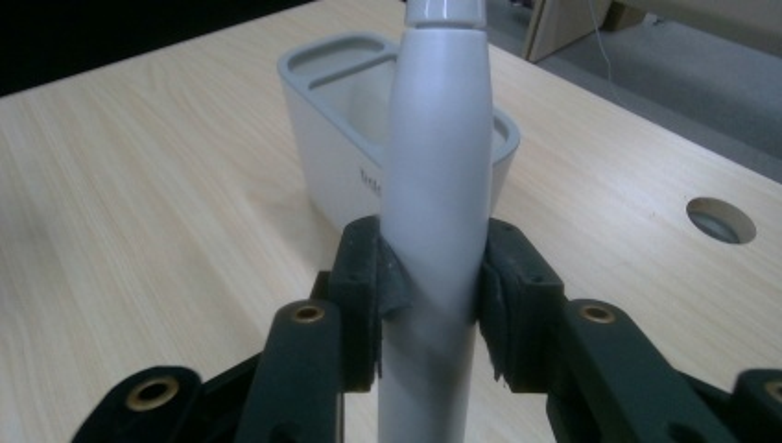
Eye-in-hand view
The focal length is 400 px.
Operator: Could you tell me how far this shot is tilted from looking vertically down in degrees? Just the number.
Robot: 39
